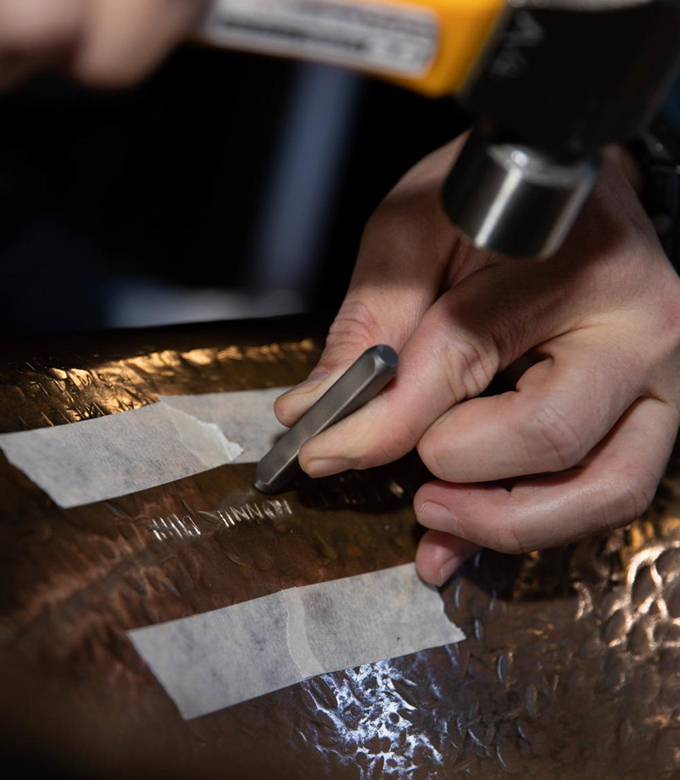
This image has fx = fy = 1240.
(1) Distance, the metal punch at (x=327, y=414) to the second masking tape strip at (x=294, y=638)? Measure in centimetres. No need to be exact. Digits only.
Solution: 7
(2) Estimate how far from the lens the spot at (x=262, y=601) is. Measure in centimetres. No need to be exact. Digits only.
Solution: 37
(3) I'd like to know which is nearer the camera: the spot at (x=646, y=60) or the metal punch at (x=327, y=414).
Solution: spot at (x=646, y=60)
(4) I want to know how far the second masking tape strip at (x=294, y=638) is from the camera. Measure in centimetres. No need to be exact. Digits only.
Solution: 37
